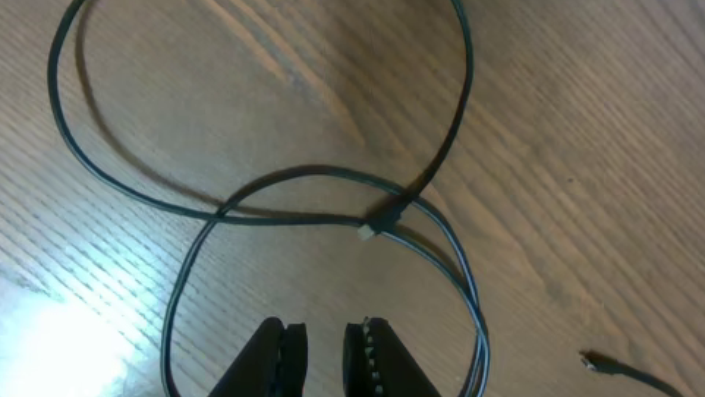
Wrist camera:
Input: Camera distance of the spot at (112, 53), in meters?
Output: 0.260 meters.
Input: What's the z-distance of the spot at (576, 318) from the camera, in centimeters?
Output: 34.4 centimeters.
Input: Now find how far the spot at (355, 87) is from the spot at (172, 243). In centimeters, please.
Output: 14.6 centimeters.
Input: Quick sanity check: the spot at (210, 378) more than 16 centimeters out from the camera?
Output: Yes.
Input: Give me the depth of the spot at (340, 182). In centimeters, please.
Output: 29.7 centimeters.
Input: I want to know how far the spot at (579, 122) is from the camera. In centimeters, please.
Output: 32.9 centimeters.
